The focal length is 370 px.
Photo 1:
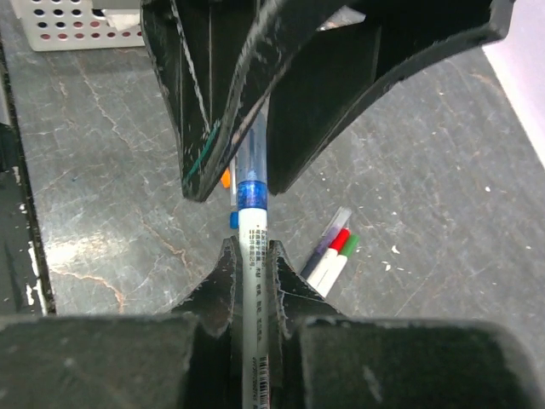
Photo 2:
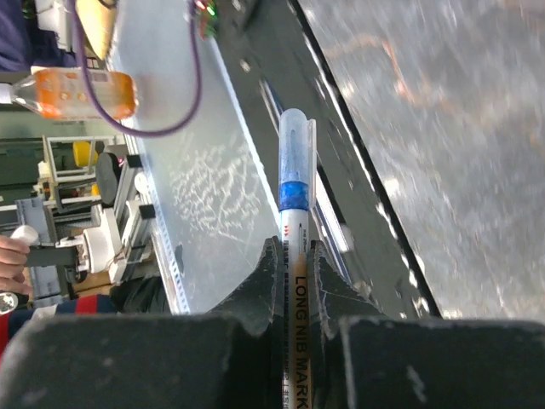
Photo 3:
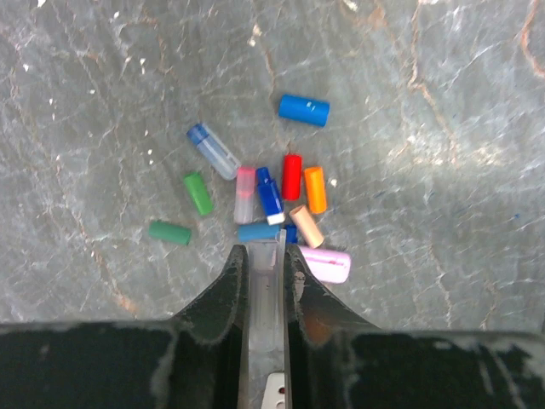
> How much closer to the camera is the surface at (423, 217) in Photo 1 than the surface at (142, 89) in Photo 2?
7.8in.
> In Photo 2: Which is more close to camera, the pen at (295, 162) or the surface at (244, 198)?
The pen at (295, 162).
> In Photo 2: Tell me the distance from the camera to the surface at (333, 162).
10.9in.
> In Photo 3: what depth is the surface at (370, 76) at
9.1in.
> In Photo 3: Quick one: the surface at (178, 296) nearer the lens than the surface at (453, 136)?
No.
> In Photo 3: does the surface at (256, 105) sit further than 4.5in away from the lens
Yes.
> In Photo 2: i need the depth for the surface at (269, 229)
14.4in.
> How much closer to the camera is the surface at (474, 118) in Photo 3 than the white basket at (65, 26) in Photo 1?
3.8in.
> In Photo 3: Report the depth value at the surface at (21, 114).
10.4in.
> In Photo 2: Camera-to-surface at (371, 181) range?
9.7in.
